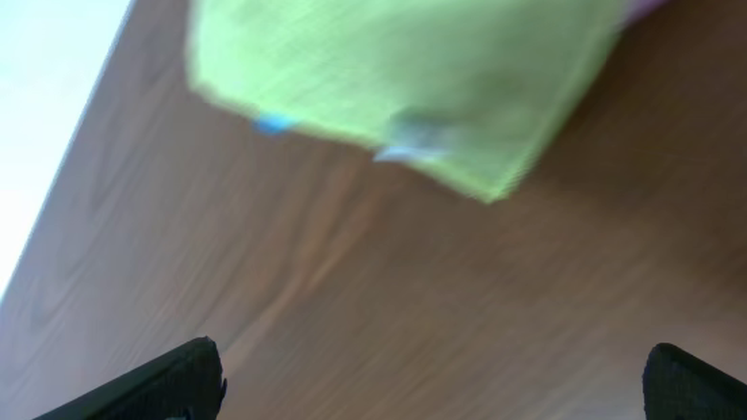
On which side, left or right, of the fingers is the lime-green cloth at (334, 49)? left
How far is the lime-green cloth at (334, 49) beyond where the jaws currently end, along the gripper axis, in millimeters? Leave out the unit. 101
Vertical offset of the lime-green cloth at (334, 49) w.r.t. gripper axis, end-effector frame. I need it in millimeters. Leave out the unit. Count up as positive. 59
